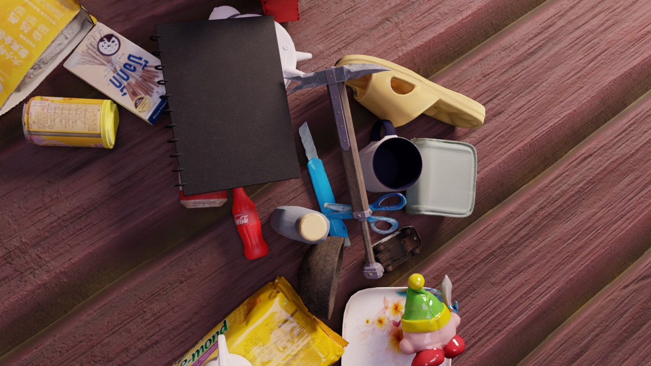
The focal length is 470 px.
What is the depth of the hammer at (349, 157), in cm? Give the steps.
Opposite edges: (371, 64), (365, 276)
Actual span parallel to the image plane ≈ 30.3 cm
Span in pixels = √((371 - 365)² + (276 - 64)²) = 212 px
Depth = focal length · actual span / span in pixels = 470 · 30.3 / 212 = 67.2 cm
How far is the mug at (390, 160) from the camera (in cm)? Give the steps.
Opposite edges: (386, 119), (386, 192)
Actual span parallel to the image plane ≈ 11.2 cm
Span in pixels = 192 - 119 = 73 px
Depth = focal length · actual span / span in pixels = 470 · 11.2 / 73 = 72.1 cm
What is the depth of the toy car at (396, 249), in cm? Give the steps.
Opposite edges: (375, 260), (419, 234)
Actual span parallel to the image plane ≈ 8.2 cm
Span in pixels = √((419 - 375)² + (260 - 234)²) = 51 px
Depth = focal length · actual span / span in pixels = 470 · 8.2 / 51 = 75.6 cm
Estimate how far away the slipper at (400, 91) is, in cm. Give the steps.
Opposite edges: (337, 61), (478, 127)
Actual span parallel to the image plane ≈ 24.6 cm
Span in pixels = √((478 - 337)² + (127 - 61)²) = 156 px
Depth = focal length · actual span / span in pixels = 470 · 24.6 / 156 = 74.1 cm
